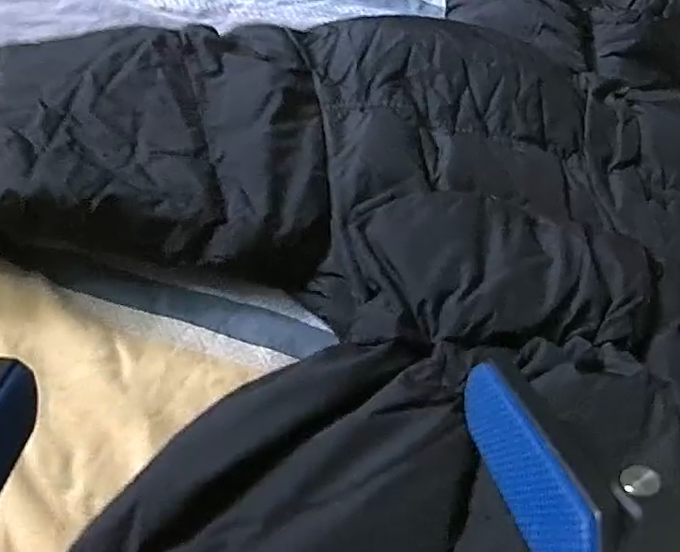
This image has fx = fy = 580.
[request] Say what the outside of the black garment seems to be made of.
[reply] Shiny synthetic fabric, like nylon
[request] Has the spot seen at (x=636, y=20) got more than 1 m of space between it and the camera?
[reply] Nope.
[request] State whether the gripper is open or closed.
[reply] Open
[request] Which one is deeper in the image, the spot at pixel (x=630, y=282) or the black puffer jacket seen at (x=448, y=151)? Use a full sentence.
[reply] Of the black puffer jacket seen at (x=448, y=151) and the spot at pixel (x=630, y=282), the one with the larger depth is the black puffer jacket seen at (x=448, y=151).
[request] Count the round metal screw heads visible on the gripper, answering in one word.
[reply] One
